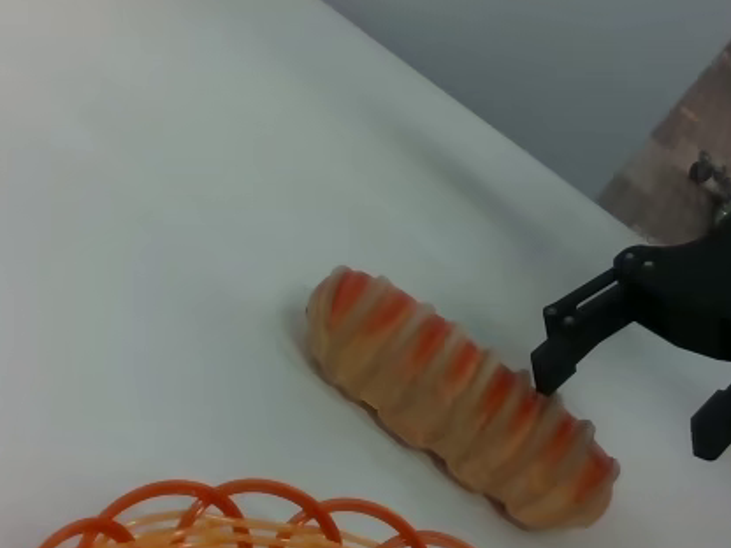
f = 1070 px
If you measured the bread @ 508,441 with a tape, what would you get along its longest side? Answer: 13.6 cm
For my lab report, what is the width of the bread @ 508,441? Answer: 4.8 cm
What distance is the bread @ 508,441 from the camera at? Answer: 39.8 cm
